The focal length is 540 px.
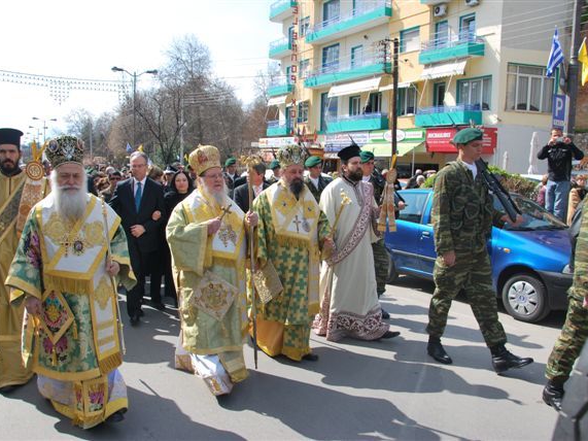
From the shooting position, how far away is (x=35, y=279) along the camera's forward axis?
3.60 meters

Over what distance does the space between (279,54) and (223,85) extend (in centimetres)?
524

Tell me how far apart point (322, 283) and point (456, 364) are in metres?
1.65

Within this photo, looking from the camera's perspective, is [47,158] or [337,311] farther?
[337,311]

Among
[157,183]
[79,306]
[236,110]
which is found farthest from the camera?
[236,110]

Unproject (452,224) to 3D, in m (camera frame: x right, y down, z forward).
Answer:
(1.42, 0.03, 4.80)

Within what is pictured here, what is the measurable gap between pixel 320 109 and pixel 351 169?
108 ft

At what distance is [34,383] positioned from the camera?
451 centimetres

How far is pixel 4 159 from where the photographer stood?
464cm

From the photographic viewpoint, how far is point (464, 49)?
973 inches

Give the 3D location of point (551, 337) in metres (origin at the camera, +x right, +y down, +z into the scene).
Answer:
(2.88, 1.31, 6.01)

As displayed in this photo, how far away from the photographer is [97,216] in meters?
3.76

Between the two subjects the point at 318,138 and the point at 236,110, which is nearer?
the point at 318,138

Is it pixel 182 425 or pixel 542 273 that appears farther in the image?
pixel 542 273

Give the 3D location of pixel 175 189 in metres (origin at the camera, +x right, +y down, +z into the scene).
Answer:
(-1.65, -0.44, 7.48)

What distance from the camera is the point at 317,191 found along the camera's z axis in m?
7.70

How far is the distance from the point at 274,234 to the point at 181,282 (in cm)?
113

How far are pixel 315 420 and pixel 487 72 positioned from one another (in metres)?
24.0

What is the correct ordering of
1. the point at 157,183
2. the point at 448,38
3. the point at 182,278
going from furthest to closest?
the point at 448,38 → the point at 157,183 → the point at 182,278

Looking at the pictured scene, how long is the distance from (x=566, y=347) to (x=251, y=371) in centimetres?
261

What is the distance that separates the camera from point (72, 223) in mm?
3678

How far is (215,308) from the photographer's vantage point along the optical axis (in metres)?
4.33

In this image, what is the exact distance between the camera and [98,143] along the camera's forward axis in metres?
75.7
